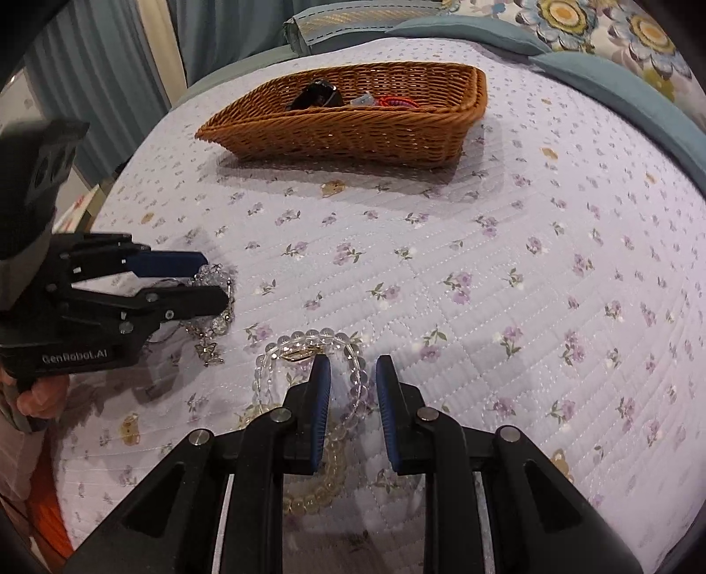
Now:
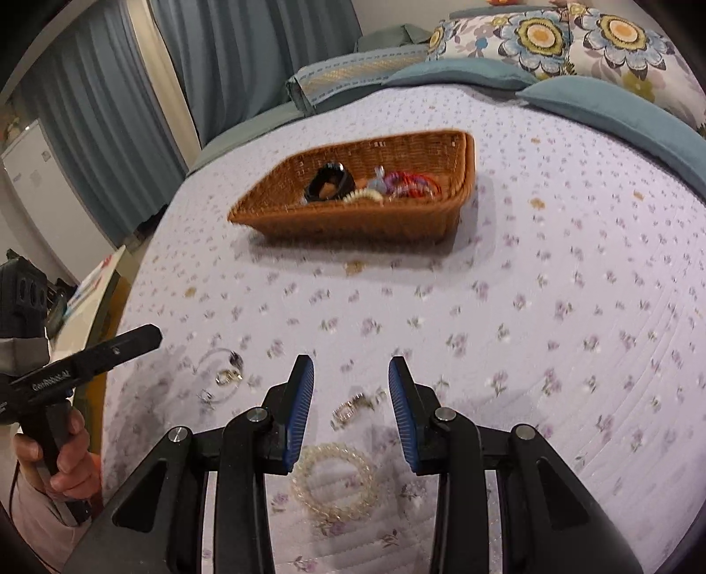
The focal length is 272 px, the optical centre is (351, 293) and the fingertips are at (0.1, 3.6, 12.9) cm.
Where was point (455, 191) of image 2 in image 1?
[466, 107]
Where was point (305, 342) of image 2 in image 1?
[264, 270]
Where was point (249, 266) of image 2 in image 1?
[212, 187]
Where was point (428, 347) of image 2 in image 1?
[420, 285]
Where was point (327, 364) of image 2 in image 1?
[288, 298]
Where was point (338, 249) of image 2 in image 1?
[316, 169]
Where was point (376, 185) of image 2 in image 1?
[367, 100]
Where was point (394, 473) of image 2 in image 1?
[368, 453]
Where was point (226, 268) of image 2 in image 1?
[188, 191]
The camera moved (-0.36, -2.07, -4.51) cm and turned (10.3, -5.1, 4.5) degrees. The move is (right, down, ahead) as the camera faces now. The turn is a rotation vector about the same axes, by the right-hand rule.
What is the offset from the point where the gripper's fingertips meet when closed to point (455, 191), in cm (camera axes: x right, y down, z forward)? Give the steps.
Same point in image 1: (466, 107)
Lens distortion: too large to triangulate
Depth by eye ~ 19.3 cm
Right of the camera ~ 8.2 cm
Down from the camera ~ -8.1 cm
From the fingertips = (right, down, depth) - fingertips = (8.2, -8.1, 19.3) - (0.1, 3.6, 12.9) = (8.1, -11.7, 6.4) cm
Between the fingers? no
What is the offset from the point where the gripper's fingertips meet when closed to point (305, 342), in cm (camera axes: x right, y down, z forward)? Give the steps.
Same point in image 1: (264, 270)
Lens distortion: too large to triangulate
Depth by eye ~ 21.7 cm
Right of the camera ~ -3.8 cm
Down from the camera ~ 4.0 cm
From the fingertips = (right, down, depth) - fingertips = (-3.8, 4.0, 21.7) - (0.1, 3.6, 12.9) = (-3.9, 0.4, 8.8) cm
Between the fingers? no
